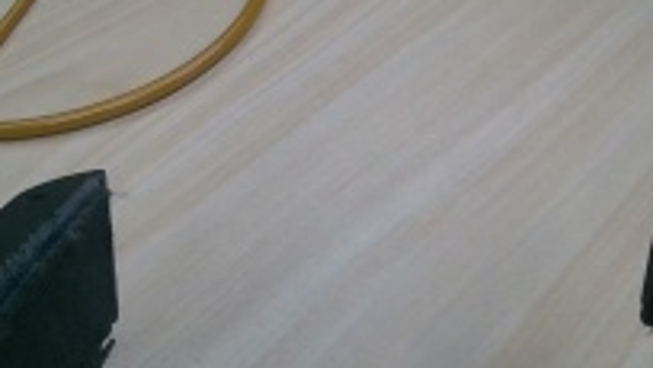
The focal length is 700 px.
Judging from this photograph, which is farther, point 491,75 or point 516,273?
point 491,75

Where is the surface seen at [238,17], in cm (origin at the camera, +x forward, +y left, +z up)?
(23.2, 3.0, 5.6)

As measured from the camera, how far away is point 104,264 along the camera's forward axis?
0.093 metres

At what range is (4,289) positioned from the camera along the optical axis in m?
0.069

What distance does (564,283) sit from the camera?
17.5 cm

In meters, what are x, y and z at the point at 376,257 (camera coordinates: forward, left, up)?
(0.179, -0.013, -0.019)

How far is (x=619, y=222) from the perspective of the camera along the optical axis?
187 mm

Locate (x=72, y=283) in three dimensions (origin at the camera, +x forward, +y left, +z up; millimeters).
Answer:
(83, 31, -12)

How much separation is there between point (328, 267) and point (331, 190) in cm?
2.5

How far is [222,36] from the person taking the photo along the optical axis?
0.741ft

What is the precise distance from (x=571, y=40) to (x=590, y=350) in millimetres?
112

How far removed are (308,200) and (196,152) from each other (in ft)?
0.120

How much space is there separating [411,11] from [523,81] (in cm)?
4.8

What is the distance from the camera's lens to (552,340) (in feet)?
0.544

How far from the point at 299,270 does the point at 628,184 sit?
3.78 inches

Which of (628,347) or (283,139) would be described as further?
(283,139)

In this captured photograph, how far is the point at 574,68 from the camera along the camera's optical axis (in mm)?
223

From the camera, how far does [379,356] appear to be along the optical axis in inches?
6.41

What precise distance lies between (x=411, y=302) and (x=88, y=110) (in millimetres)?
110

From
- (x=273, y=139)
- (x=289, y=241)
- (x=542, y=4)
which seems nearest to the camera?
(x=289, y=241)

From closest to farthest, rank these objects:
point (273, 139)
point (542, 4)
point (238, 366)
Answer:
point (238, 366) → point (273, 139) → point (542, 4)

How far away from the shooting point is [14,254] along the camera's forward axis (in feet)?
0.240

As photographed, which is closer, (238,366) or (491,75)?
(238,366)
